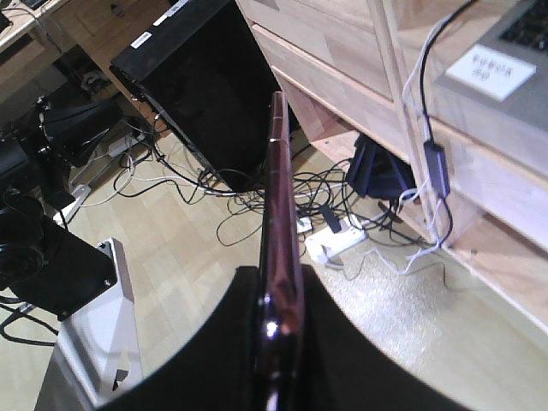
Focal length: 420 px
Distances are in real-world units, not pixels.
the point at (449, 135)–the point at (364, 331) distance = 2.2 feet.
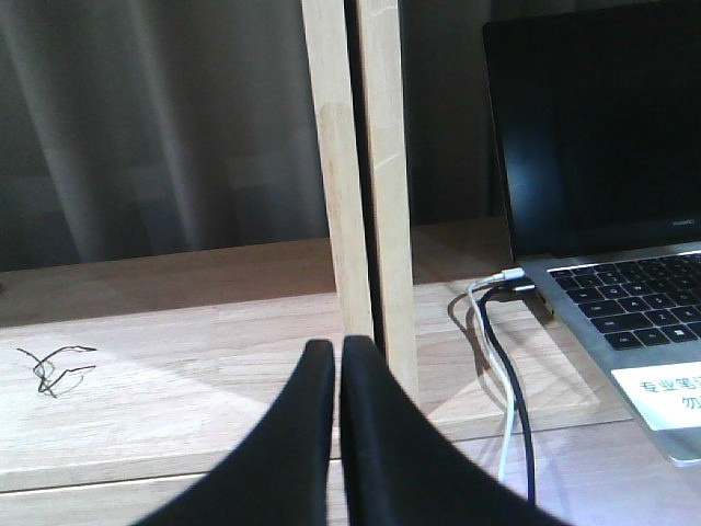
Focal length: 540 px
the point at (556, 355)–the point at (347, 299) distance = 0.6 feet.
